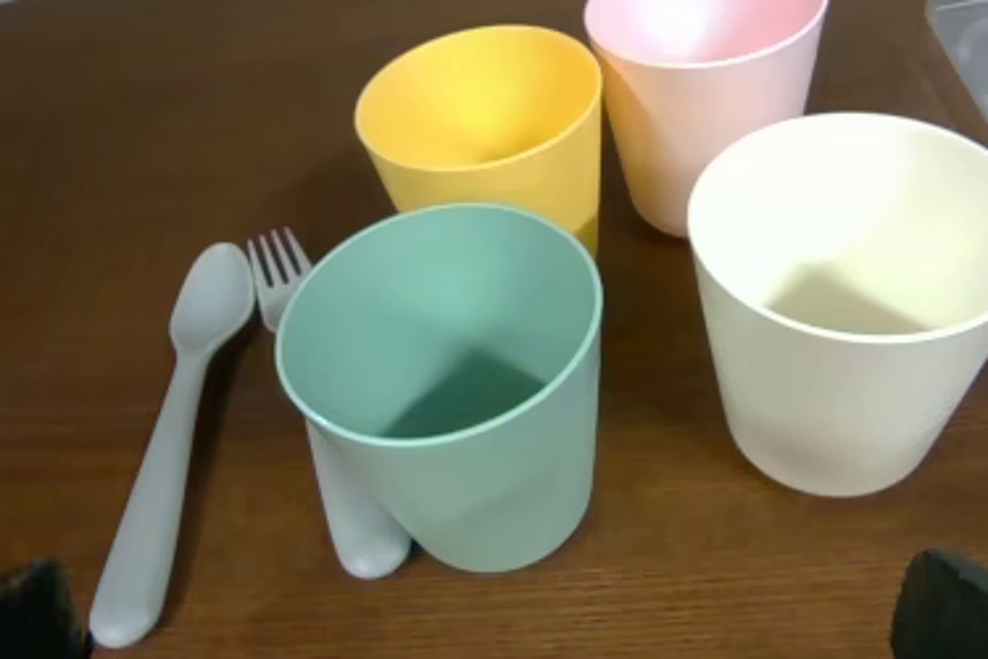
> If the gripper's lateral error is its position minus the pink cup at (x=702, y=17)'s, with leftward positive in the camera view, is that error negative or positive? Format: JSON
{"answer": "positive"}
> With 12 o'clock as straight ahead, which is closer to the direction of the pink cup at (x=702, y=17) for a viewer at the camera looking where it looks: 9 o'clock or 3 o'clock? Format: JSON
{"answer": "3 o'clock"}
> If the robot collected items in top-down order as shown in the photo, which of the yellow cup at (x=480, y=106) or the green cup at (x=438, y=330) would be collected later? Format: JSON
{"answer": "the green cup"}
